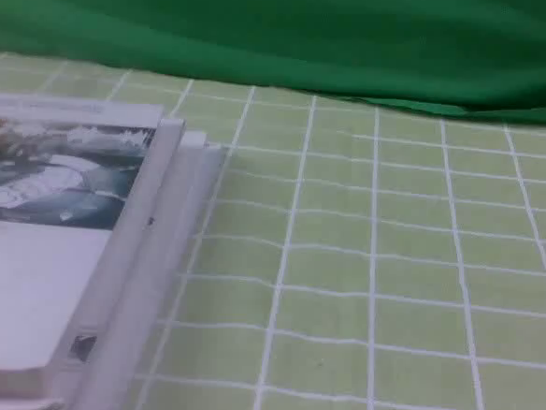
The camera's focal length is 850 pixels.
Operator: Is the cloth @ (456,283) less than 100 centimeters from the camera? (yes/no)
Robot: yes
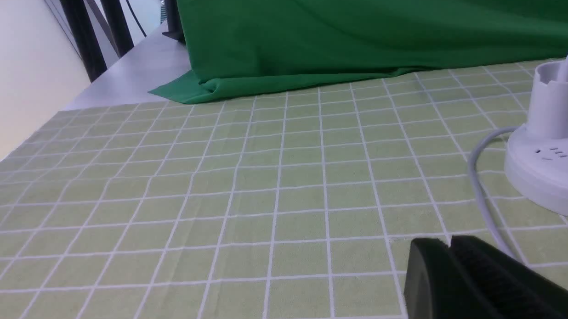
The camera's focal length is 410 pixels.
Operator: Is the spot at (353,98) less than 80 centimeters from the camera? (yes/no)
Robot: yes
